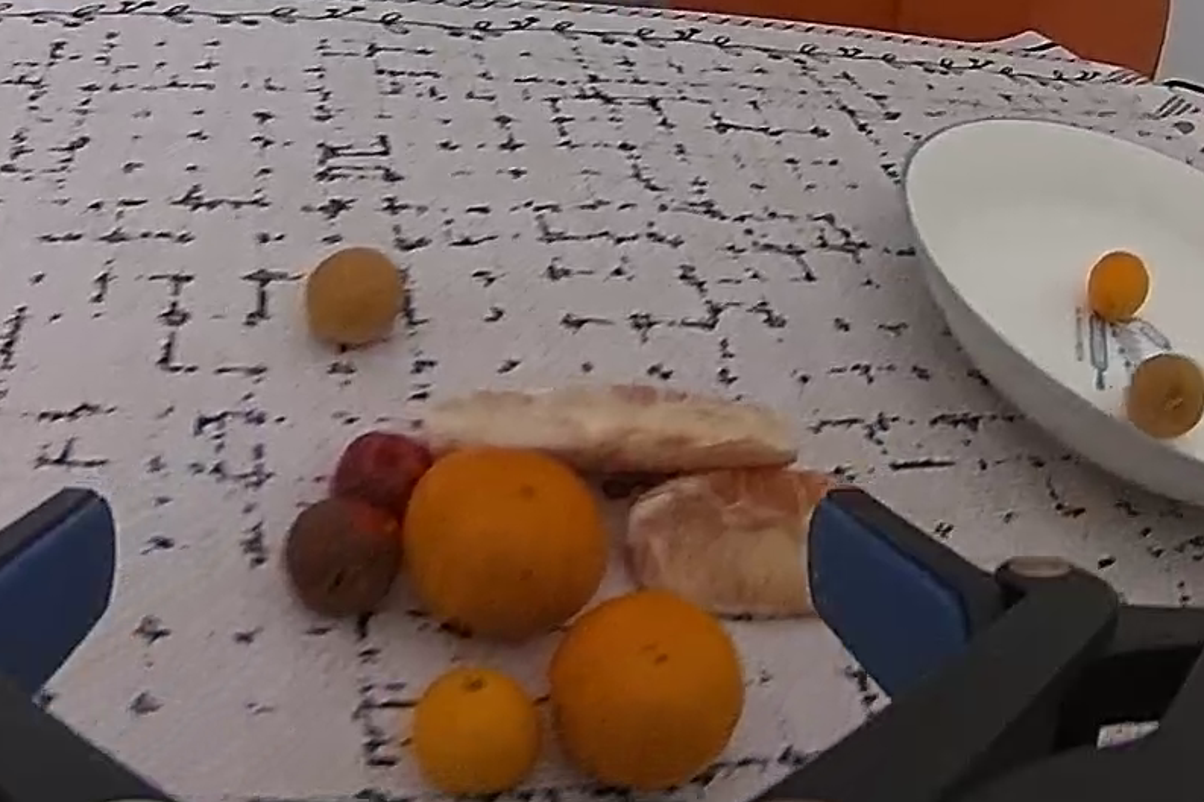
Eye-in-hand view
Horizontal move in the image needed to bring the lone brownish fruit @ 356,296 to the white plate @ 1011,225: right.
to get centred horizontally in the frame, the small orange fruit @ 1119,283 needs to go left.
